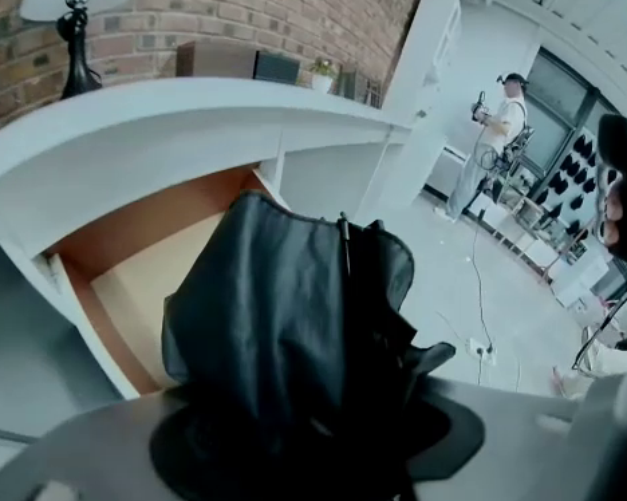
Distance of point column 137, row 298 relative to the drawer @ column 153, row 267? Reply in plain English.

distance from the drawer @ column 153, row 267 to point column 137, row 298 is roughly 5.1 cm

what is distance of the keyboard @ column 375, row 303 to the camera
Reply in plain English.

I can't find the keyboard in this picture.

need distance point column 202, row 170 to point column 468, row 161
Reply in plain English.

A straight line from point column 202, row 170 to point column 468, row 161 would be 230.0 cm long.

